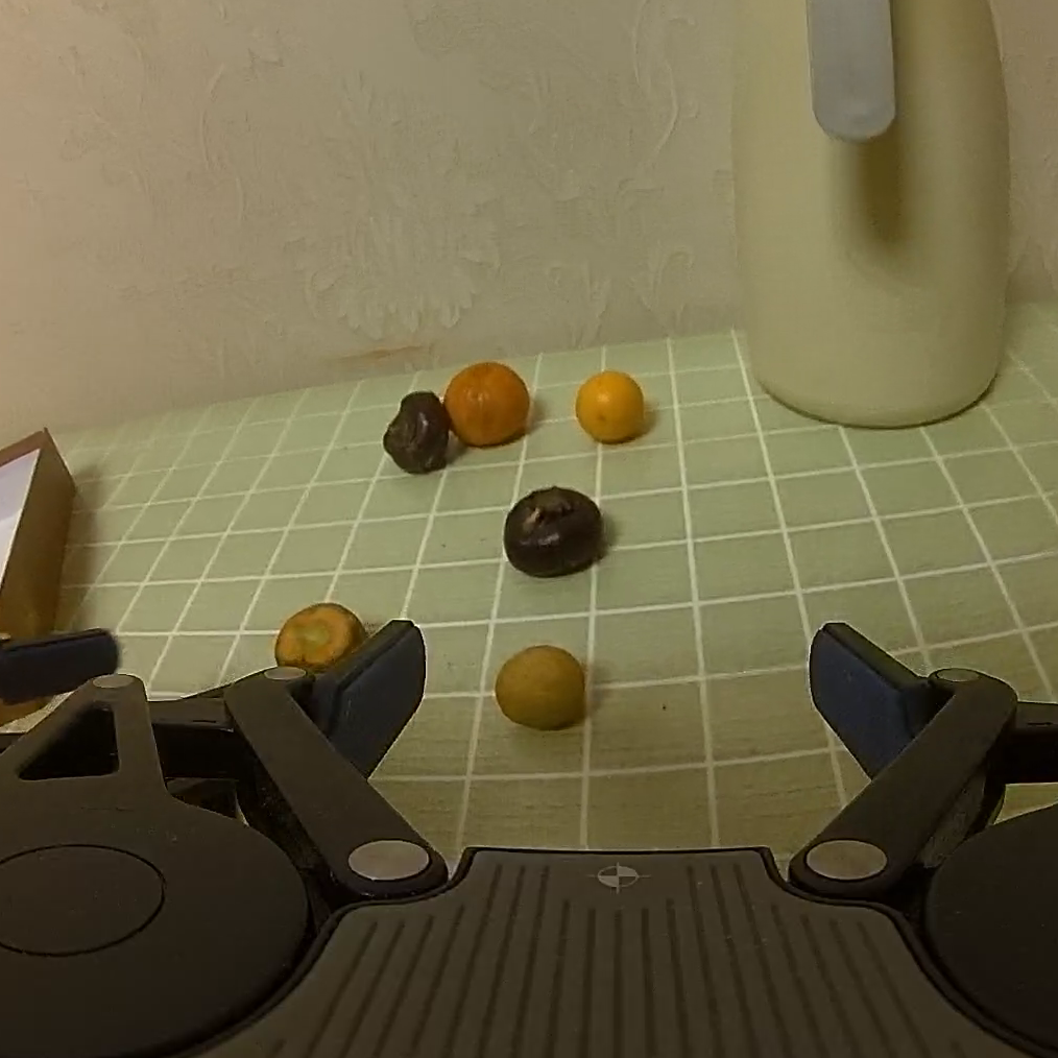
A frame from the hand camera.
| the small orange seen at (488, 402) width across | 4.0 cm |
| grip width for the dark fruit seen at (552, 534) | 3.8 cm |
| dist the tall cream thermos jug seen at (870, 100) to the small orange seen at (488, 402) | 22.6 cm |
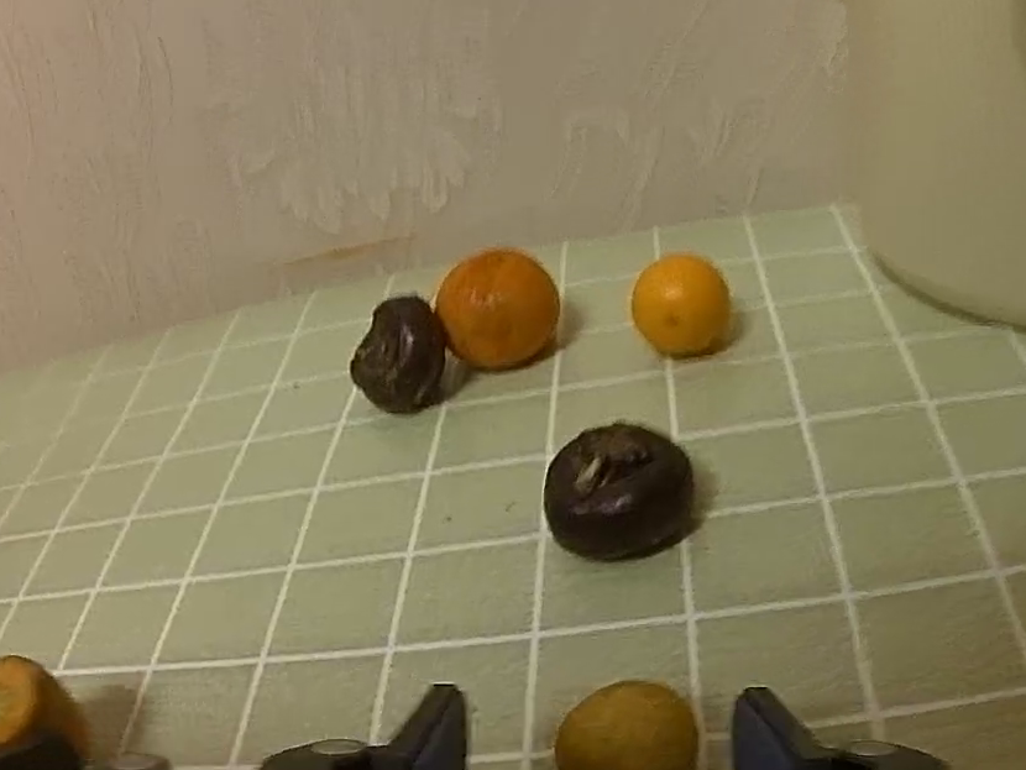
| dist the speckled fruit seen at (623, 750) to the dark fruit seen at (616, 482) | 7.7 cm |
